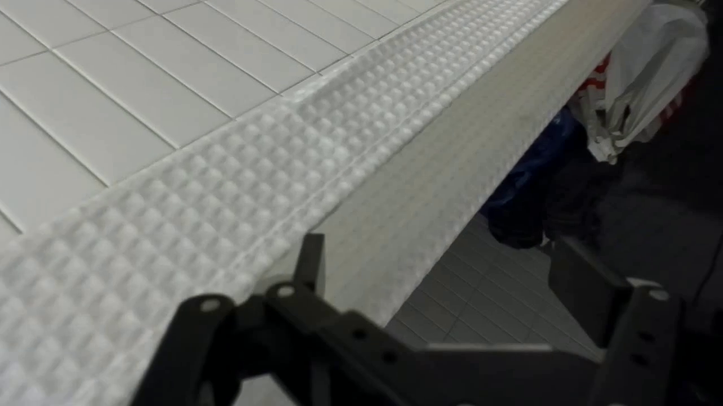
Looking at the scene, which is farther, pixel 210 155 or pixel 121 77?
pixel 121 77

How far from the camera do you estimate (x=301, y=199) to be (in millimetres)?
168

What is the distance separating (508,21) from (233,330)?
272mm

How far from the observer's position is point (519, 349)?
0.095 m

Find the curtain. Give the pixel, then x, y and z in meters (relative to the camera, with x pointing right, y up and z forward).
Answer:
[344,147], at (-0.008, 0.025, 0.186)

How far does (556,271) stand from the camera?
0.156m

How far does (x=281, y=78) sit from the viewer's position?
54.3 centimetres

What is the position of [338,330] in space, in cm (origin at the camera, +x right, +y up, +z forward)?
(-0.5, -2.8, 9.0)

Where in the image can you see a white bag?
(658,62)

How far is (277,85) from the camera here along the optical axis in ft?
1.742

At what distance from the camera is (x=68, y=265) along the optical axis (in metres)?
0.142

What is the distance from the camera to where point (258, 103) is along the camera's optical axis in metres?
0.503

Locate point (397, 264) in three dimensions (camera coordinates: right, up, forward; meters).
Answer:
(0.018, -0.031, 0.206)

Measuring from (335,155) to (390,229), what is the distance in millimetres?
53

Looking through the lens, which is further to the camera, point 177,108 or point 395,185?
point 177,108

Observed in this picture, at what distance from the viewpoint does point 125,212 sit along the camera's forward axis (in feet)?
0.508

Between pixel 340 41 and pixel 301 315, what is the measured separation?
1.920 feet

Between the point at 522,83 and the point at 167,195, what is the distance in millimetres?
258

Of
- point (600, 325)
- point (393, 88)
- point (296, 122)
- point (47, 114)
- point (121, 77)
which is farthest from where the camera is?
point (121, 77)
